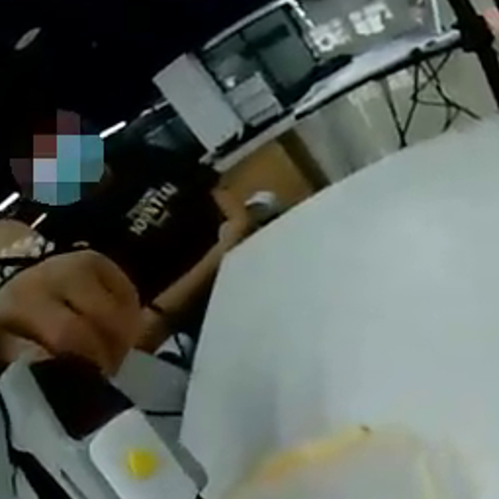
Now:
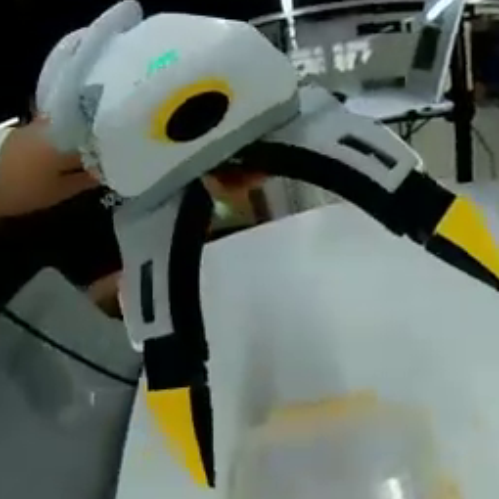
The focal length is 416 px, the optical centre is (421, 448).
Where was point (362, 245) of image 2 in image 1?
[394, 212]
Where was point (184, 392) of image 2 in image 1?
moved
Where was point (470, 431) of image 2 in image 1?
out of view
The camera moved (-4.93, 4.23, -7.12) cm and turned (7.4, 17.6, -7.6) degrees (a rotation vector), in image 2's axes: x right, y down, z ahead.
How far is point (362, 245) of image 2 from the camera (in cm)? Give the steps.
Same point in image 1: (394, 212)
Lens distortion: too large to triangulate
Estimated depth: about 48.0 cm
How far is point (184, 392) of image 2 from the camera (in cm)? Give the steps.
Same point in image 1: it moved, so can't triangulate
Estimated depth: about 14.5 cm
